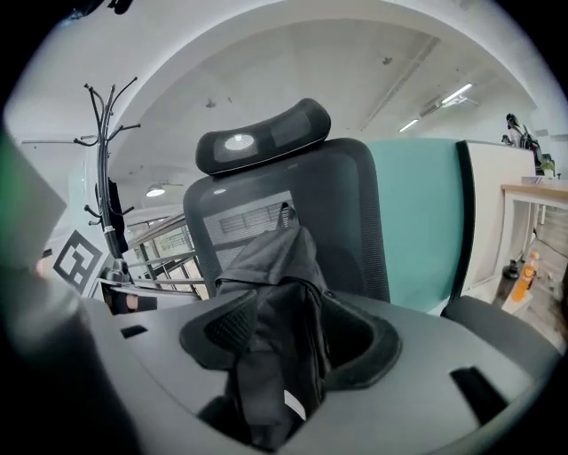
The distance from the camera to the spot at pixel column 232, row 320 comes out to 7.3 cm.
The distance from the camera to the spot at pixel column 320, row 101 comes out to 269.7 cm.
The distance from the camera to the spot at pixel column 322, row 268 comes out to 27.9 cm.
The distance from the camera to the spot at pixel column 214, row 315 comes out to 6.1 cm.
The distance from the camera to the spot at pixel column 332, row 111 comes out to 311.5 cm.
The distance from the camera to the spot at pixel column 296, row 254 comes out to 20.2 cm.
